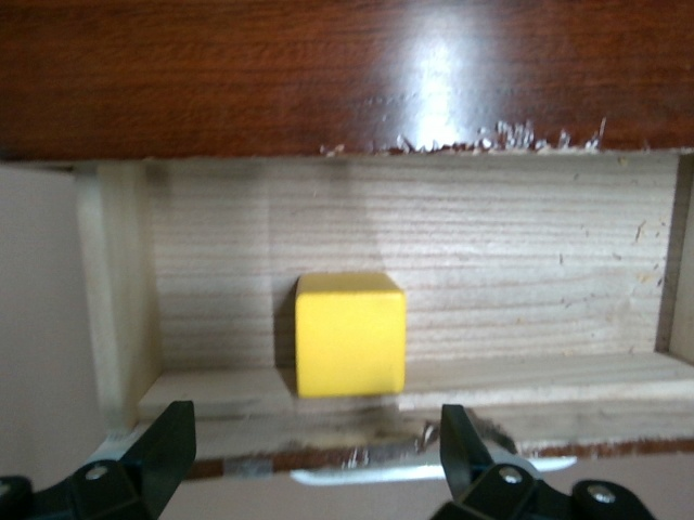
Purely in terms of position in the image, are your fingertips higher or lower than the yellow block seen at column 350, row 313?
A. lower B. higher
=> A
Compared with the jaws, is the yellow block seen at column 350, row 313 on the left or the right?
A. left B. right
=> B
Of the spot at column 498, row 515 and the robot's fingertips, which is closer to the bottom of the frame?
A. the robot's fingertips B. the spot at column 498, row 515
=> B
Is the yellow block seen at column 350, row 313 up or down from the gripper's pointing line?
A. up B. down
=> A
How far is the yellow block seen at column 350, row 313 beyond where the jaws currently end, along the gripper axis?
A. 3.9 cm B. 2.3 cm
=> B
